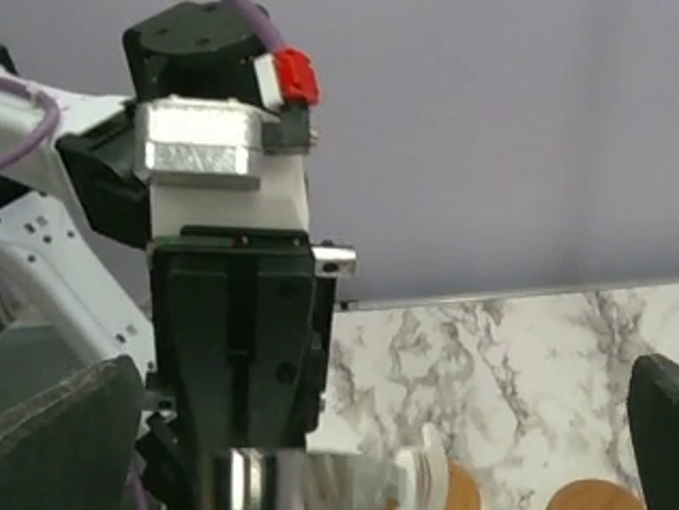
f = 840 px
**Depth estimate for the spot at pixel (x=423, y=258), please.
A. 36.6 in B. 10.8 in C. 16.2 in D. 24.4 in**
A

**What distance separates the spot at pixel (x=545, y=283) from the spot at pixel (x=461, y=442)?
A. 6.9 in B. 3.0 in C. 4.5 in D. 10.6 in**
D

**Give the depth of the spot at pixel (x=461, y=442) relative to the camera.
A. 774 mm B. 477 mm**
A

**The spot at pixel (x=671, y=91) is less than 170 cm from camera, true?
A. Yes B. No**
A

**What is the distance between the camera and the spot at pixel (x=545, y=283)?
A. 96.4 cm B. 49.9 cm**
A

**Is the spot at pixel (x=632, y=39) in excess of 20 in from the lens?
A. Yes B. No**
A

